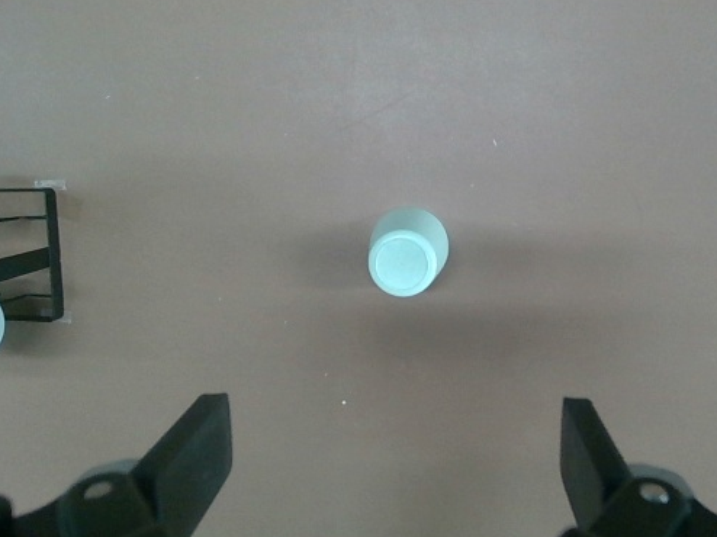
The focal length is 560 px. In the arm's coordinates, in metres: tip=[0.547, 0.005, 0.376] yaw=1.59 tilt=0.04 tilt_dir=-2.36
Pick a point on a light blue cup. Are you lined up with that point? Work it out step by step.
Light blue cup: at (408, 256)
Spot straight below the gripper: (432, 247)
Gap right in the image ~ -0.019 m
Gap up in the image ~ -0.007 m
Image right, in the arm's axes = (cos(yaw), sin(yaw)) = (cos(1.59), sin(1.59)) = (-0.019, 1.000)
Image up, in the arm's axes = (-sin(yaw), cos(yaw)) = (-1.000, -0.019)
Move = gap right * image right + gap up * image up = -0.019 * (-0.019, 1.000) + (-0.007) * (-1.000, -0.019) = (0.007, -0.019) m
Target = tip + move = (0.547, 0.005) + (0.007, -0.019) = (0.554, -0.014) m
Distance to move = sqrt(0.007**2 + (-0.019)**2) = 0.02025 m
Lined up (within 0.02 m)? 0.02025 >= 0.02, so no
